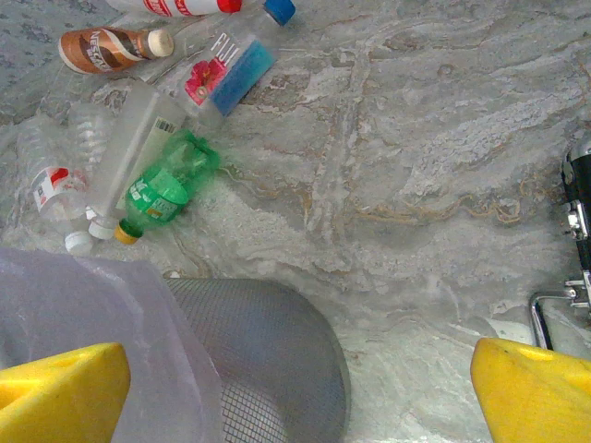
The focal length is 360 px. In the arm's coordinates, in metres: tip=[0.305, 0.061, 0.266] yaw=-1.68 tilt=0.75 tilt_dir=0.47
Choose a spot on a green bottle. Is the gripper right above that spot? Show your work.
Green bottle: at (167, 185)
Where the gripper would land: (429, 301)
Offset right in the picture ≈ -0.261 m
Offset up in the picture ≈ 0.129 m
Picture right, in the arm's axes = (cos(yaw), sin(yaw)) = (cos(-1.68), sin(-1.68)) = (-0.109, -0.994)
Picture up, in the arm's axes = (-sin(yaw), cos(yaw)) = (0.994, -0.109)
Move = offset right × picture right + offset up × picture up = -0.261 × (-0.109, -0.994) + 0.129 × (0.994, -0.109) = (0.157, 0.245) m
Target = tip + move = (0.305, 0.061) + (0.157, 0.245) = (0.462, 0.306) m
Distance to move = √(0.157² + 0.245²) = 0.291 m
Lined up (within 0.02 m)? 0.291 ≥ 0.02, so no
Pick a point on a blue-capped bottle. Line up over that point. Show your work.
Blue-capped bottle: at (236, 57)
Where the gripper would land: (429, 301)
Offset right in the picture ≈ -0.165 m
Offset up in the picture ≈ 0.253 m
Picture right, in the arm's axes = (cos(yaw), sin(yaw)) = (cos(-1.68), sin(-1.68)) = (-0.109, -0.994)
Picture up, in the arm's axes = (-sin(yaw), cos(yaw)) = (0.994, -0.109)
Move = offset right × picture right + offset up × picture up = -0.165 × (-0.109, -0.994) + 0.253 × (0.994, -0.109) = (0.269, 0.136) m
Target = tip + move = (0.305, 0.061) + (0.269, 0.136) = (0.574, 0.197) m
Distance to move = √(0.269² + 0.136²) = 0.301 m
Already lined up (within 0.02 m)? 0.301 ≥ 0.02, so no
